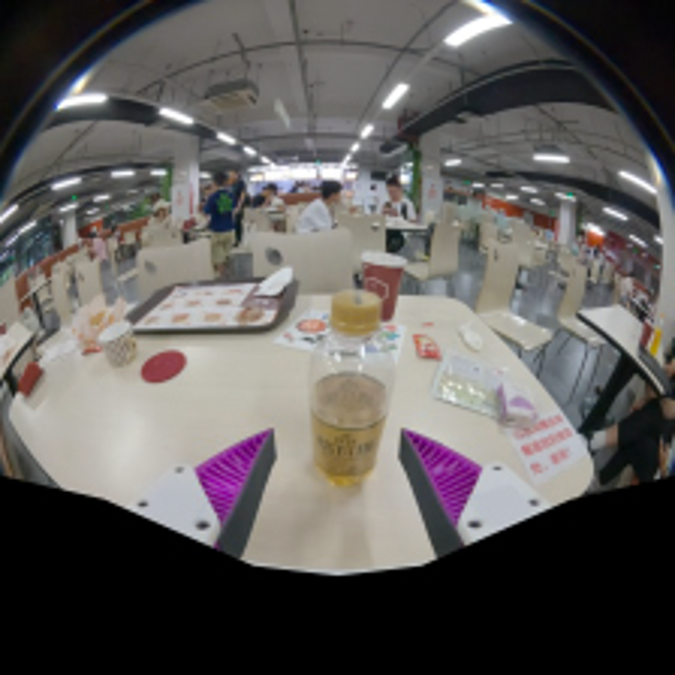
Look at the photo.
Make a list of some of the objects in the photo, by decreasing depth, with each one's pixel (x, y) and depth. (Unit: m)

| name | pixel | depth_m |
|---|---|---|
| beige chair | [447, 236] | 1.731 |
| beige chair | [369, 233] | 1.698 |
| beige chair | [501, 269] | 1.221 |
| beige chair | [320, 260] | 0.882 |
| beige chair | [158, 266] | 0.793 |
| crumpled white napkin | [278, 281] | 0.631 |
| brown serving tray | [284, 302] | 0.527 |
| red paper cup | [384, 272] | 0.472 |
| red sauce packet | [426, 348] | 0.445 |
| red round coaster | [170, 363] | 0.378 |
| clear plastic packet | [465, 381] | 0.364 |
| plastic bottle | [351, 378] | 0.154 |

